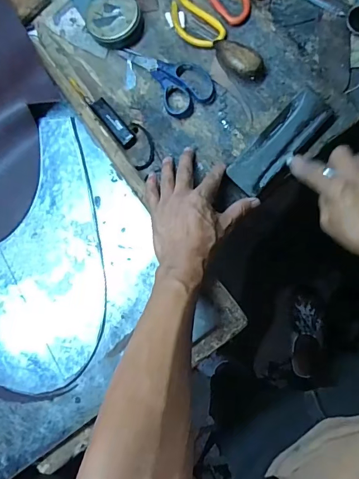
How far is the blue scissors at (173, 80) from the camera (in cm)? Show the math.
Opposite edges: (128, 50), (185, 119)
Real size across the view ≈ 12.4 cm
Apparent size = √((185 − 128)² + (119 − 50)²) = 89 px
Focal length ≈ 390 px
Depth = focal length × real size ÷ apparent size = 390 × 12.4 ÷ 89 = 54.3 cm
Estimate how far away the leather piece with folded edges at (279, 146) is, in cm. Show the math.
Opposite edges: (324, 100), (237, 187)
Real size across the view ≈ 15.6 cm
Apparent size = √((324 − 237)² + (187 − 100)²) = 123 px
Depth = focal length × real size ÷ apparent size = 390 × 15.6 ÷ 123 = 49.5 cm
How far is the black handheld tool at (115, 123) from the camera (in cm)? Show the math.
Opposite edges: (93, 101), (133, 145)
Real size across the view ≈ 8.2 cm
Apparent size = √((133 − 93)² + (145 − 101)²) = 59 px
Depth = focal length × real size ÷ apparent size = 390 × 8.2 ÷ 59 = 54.2 cm
